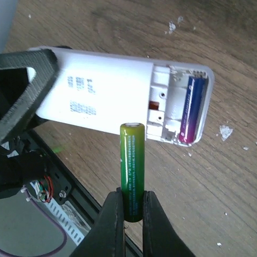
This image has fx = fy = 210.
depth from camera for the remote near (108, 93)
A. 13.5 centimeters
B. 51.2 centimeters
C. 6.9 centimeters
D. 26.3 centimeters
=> A
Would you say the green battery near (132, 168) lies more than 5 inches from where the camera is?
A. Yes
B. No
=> B
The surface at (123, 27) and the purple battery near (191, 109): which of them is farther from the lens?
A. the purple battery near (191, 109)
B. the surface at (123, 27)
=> B
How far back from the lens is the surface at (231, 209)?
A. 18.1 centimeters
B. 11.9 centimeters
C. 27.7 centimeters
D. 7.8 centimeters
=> C
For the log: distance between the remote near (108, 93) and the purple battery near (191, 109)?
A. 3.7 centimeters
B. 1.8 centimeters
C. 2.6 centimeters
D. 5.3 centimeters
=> D
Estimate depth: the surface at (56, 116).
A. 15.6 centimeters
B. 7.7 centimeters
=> A
